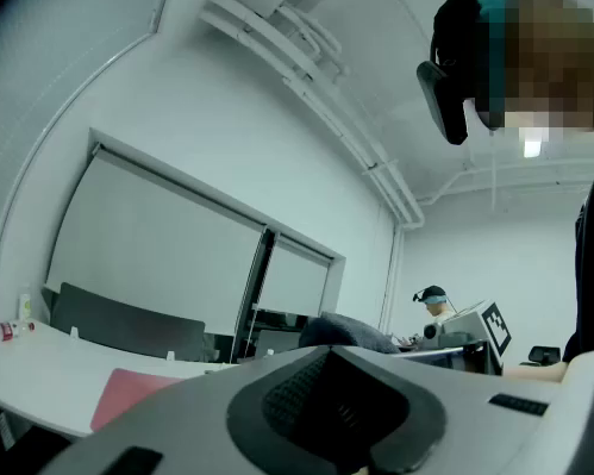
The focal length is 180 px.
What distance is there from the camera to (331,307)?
1.590 meters

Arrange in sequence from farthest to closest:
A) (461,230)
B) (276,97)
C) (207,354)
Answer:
(461,230) → (276,97) → (207,354)

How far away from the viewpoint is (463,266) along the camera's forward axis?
170.4cm

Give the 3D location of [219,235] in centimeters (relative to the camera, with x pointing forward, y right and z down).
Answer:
(119.6, -52.0, -2.2)

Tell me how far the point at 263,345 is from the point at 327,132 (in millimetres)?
2007

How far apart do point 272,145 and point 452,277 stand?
2.531 metres

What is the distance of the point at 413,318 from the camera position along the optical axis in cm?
192.0

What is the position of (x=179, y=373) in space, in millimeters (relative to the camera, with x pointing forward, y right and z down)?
(664, -598, 623)

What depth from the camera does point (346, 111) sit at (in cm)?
132.4

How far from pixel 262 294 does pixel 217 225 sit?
2.011ft

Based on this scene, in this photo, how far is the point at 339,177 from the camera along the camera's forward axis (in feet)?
5.861

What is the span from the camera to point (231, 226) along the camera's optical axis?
1.254 metres

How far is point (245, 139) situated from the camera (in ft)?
3.998

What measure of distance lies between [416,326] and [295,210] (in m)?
2.120

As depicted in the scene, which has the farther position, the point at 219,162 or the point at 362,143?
the point at 362,143

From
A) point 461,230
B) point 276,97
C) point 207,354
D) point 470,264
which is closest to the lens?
point 207,354

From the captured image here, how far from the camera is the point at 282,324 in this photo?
1.493 m

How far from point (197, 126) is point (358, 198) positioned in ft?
5.425

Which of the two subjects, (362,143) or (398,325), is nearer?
(362,143)

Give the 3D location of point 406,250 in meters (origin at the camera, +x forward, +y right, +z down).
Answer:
(2.392, 1.643, 0.170)

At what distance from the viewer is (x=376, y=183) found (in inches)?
75.90

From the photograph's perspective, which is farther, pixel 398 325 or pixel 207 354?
pixel 398 325

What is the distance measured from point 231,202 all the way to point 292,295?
0.899 m
